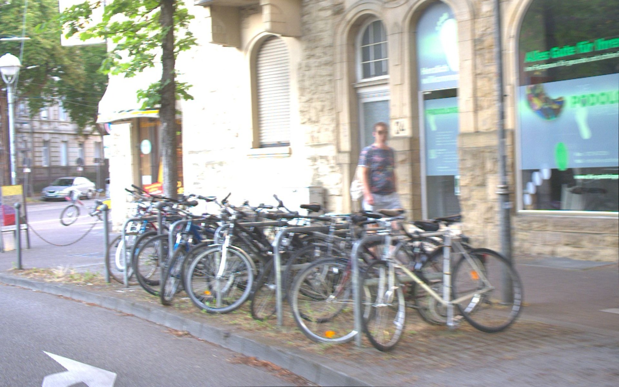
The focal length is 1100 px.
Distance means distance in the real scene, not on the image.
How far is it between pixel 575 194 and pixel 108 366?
10061mm

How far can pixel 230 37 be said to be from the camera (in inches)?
796

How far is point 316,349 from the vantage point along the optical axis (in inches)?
348

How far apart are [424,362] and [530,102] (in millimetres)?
7431

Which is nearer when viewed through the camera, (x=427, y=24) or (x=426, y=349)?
(x=426, y=349)

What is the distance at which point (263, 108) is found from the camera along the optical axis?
20.5 m

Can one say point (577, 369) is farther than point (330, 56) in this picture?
No

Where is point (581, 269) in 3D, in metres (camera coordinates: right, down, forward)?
(3.27, 0.95, 13.18)

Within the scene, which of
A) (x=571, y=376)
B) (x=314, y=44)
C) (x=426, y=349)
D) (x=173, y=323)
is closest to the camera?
(x=571, y=376)

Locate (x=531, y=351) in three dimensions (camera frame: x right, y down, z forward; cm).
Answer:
(167, 120, 826)

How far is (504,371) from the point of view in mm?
7644

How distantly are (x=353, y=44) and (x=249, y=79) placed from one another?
3.05m

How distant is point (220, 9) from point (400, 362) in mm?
12997

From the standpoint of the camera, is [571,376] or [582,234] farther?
[582,234]

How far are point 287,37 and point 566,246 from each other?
7.56 meters

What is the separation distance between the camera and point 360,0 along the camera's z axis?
1800cm

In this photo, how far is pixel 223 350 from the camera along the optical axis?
389 inches

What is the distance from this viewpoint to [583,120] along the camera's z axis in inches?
547

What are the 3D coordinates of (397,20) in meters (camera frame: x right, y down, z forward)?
(1.39, -2.60, 17.15)

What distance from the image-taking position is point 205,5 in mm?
20123

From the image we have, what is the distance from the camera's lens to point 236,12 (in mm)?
20370

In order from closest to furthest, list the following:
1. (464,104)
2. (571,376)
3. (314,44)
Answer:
(571,376)
(464,104)
(314,44)

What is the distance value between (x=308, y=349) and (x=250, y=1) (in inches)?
471
